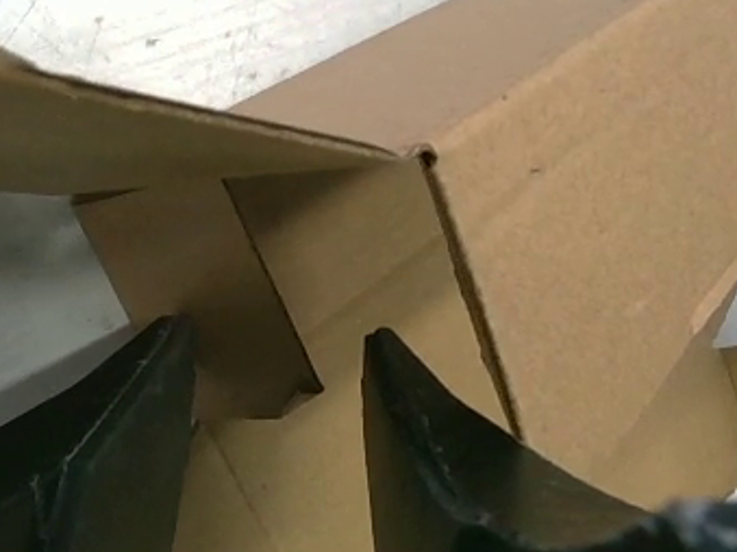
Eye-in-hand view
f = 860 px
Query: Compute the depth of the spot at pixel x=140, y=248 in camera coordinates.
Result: 14.2 centimeters.
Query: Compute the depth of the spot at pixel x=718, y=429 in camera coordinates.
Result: 29.1 centimeters.
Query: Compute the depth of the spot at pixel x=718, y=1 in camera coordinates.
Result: 12.2 centimeters.
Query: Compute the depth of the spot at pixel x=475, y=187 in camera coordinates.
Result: 9.1 centimeters.
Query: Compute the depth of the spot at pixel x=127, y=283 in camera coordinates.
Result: 15.0 centimeters.
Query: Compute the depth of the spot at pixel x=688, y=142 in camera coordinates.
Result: 12.0 centimeters.
